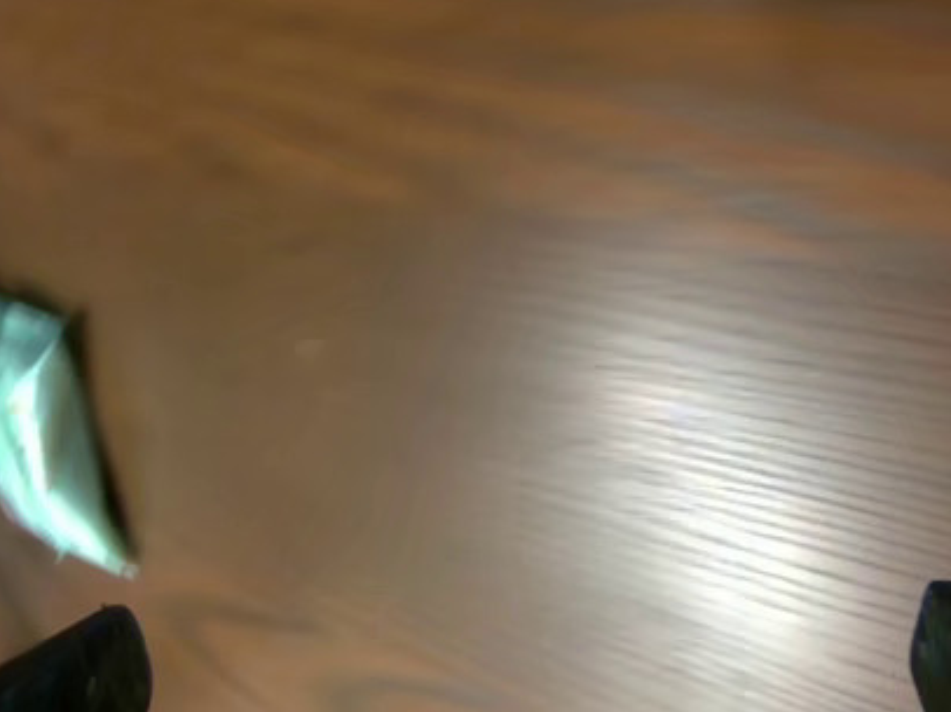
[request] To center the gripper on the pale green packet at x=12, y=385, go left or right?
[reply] left
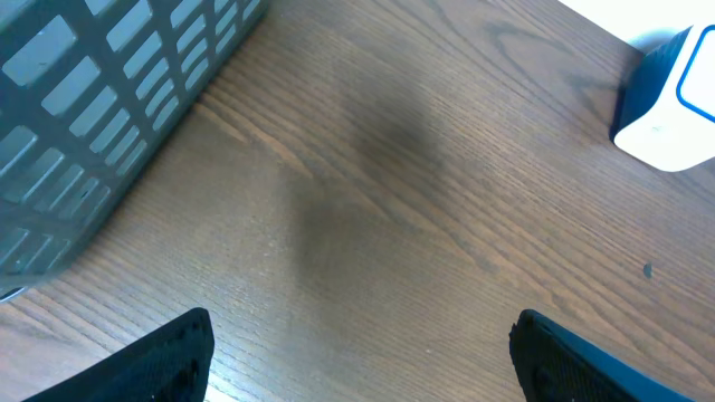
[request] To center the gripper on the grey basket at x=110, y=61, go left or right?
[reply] left
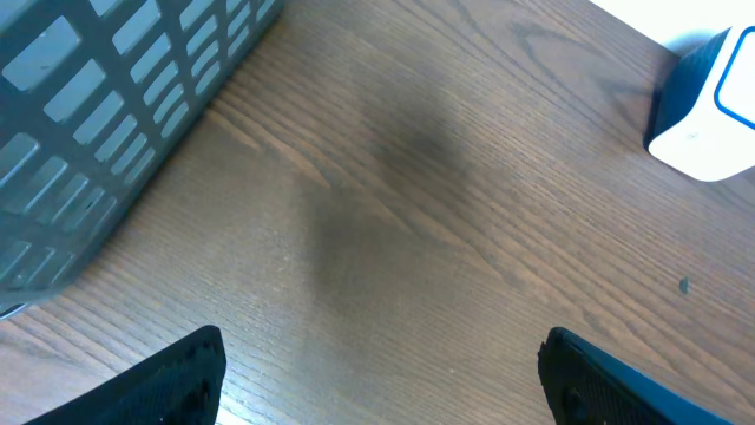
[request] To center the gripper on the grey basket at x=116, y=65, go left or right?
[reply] left
